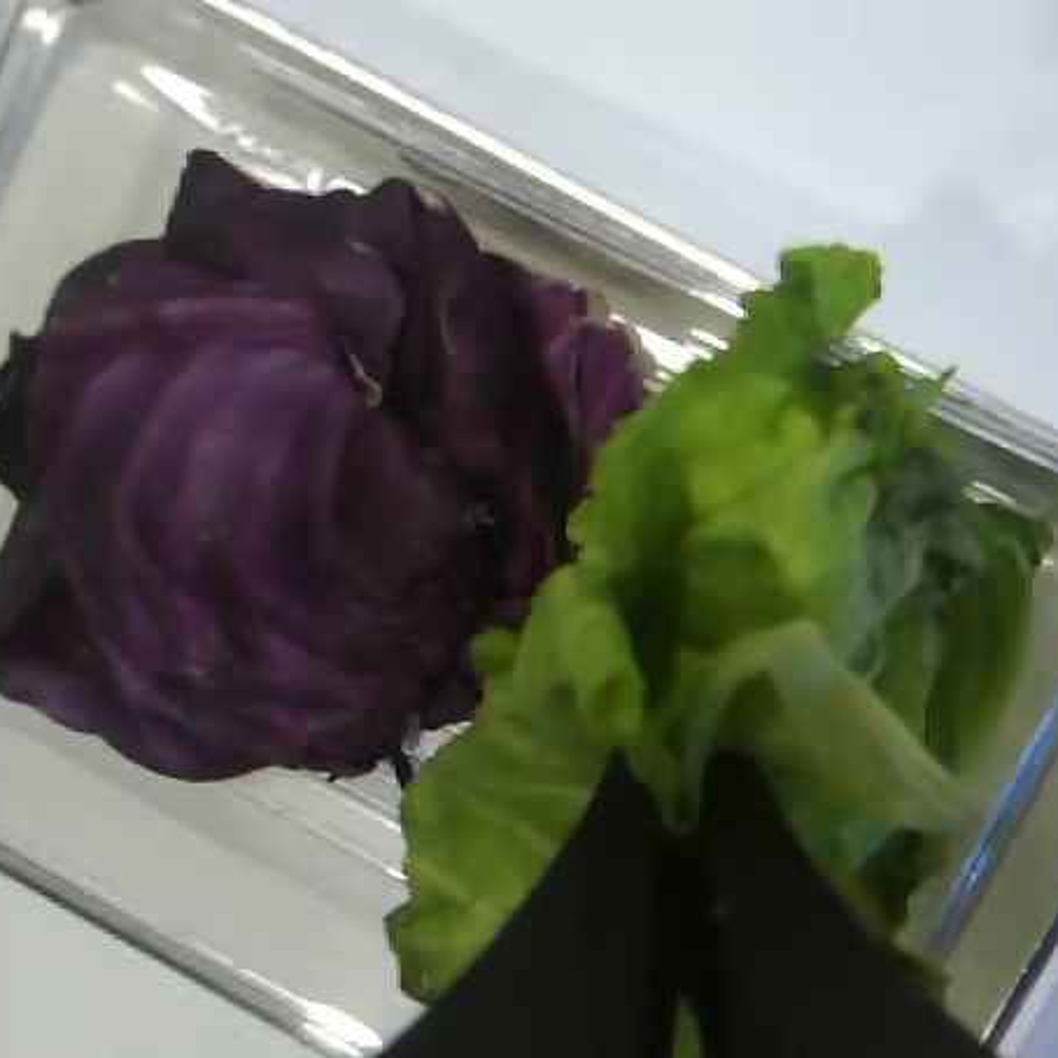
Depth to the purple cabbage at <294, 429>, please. About 182 mm from the camera.
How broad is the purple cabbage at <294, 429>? 91 mm or so.
